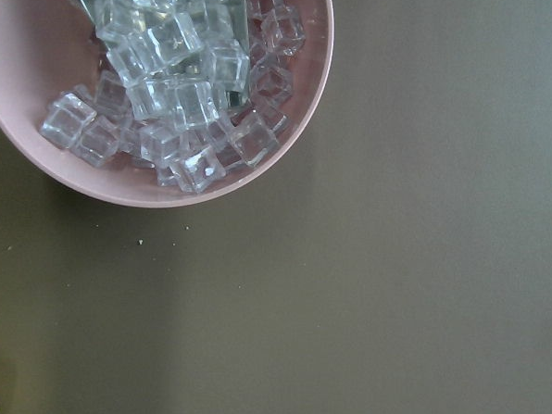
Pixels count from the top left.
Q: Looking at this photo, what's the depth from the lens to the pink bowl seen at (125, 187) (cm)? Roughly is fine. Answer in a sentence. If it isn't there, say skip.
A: I'd say 26 cm.
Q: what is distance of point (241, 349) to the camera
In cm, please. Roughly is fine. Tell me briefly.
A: 34 cm, roughly.
